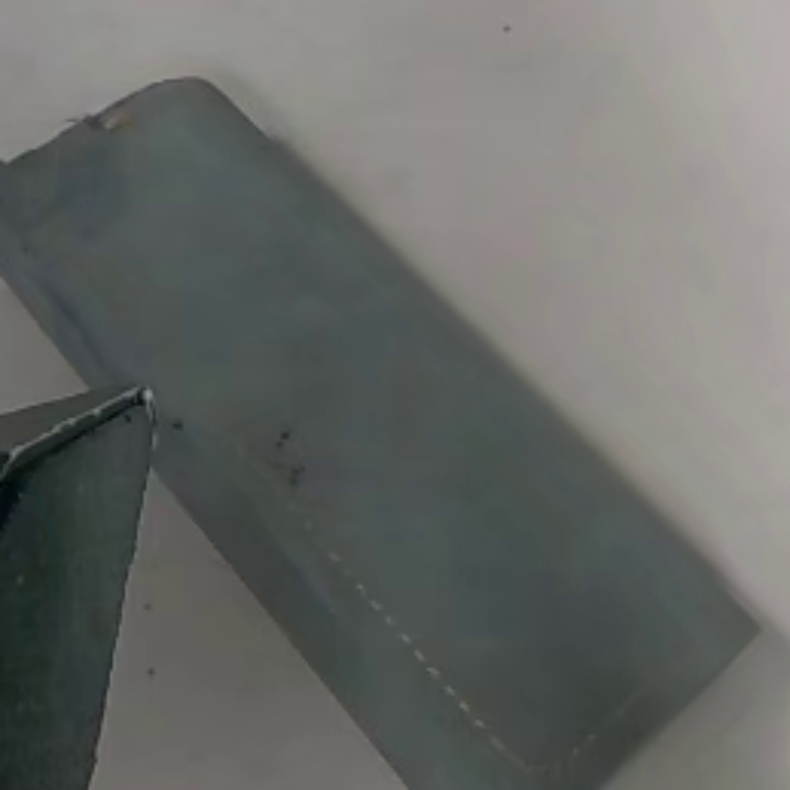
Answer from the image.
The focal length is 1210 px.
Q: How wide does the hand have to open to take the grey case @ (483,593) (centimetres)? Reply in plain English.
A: Width-wise, the grey case @ (483,593) comes in at 5.6 cm.
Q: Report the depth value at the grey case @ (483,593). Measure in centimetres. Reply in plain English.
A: The range from the camera to the grey case @ (483,593) is 18.3 cm.
